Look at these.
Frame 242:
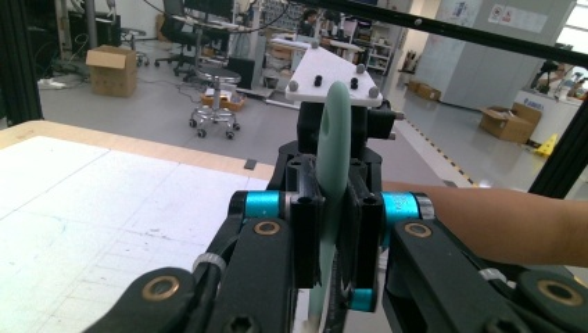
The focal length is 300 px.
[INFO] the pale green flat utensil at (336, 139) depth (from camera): 9 cm.
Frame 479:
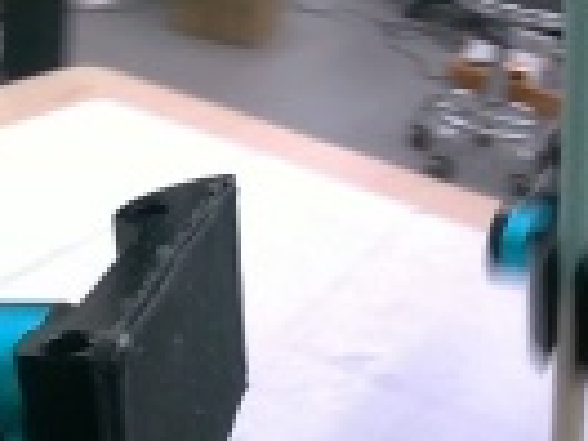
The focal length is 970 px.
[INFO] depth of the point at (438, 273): 55 cm.
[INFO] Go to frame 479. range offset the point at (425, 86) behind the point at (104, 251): 253 cm.
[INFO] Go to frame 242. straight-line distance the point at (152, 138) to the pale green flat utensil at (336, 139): 219 cm.
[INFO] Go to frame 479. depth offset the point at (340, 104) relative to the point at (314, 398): 231 cm.
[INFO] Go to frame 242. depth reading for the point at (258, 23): 363 cm.
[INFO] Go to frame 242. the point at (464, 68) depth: 439 cm.
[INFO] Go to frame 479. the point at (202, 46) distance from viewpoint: 303 cm.
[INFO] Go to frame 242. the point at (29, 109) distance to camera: 113 cm.
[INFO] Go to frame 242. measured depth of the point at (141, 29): 355 cm.
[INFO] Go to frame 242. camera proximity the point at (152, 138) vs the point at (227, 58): The point at (152, 138).
